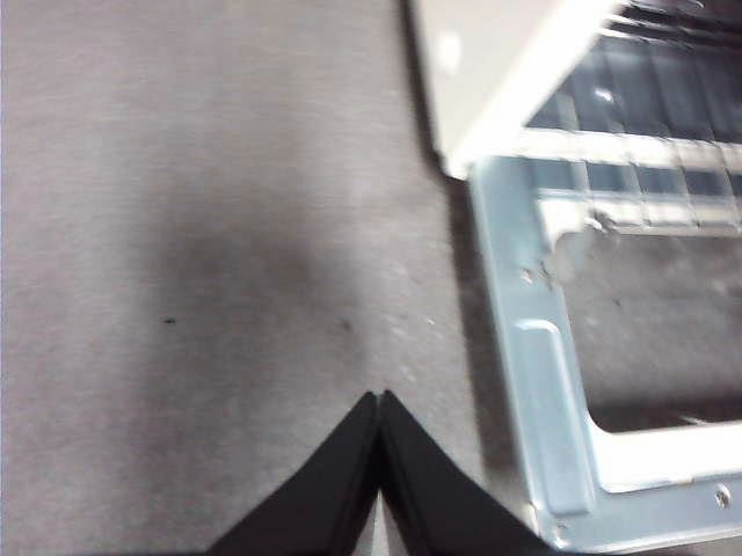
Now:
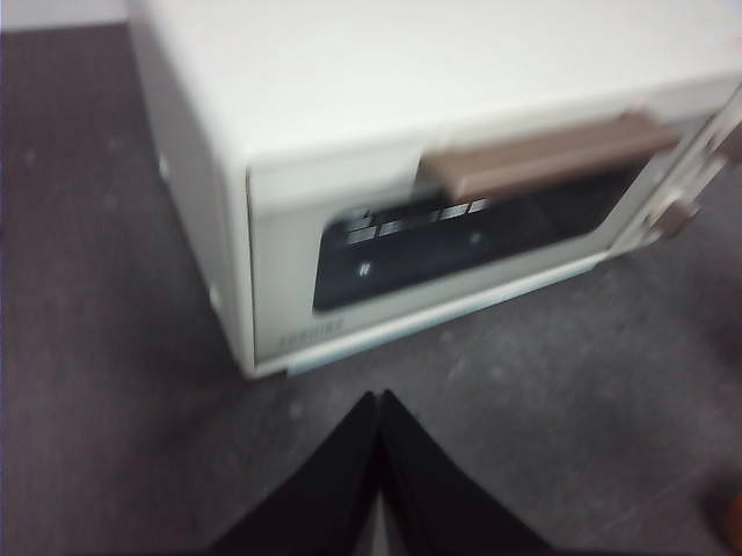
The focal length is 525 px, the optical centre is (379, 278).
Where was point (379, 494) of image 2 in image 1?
on the gripper
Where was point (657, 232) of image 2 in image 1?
out of view
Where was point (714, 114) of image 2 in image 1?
out of view
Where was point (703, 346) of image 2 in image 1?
out of view
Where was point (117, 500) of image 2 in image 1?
[268, 266]
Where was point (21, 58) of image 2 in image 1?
out of view
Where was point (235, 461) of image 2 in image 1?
[403, 273]
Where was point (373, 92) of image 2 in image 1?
out of view
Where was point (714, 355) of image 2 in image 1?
out of view
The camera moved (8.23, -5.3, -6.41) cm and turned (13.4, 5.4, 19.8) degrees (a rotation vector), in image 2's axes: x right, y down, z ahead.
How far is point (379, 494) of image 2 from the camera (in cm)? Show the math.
Match in image 1: it moves with the camera, so can't triangulate
Depth ≈ 11.0 cm
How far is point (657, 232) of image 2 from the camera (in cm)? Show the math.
Match in image 1: out of view, so can't triangulate
Depth ≈ 42.9 cm
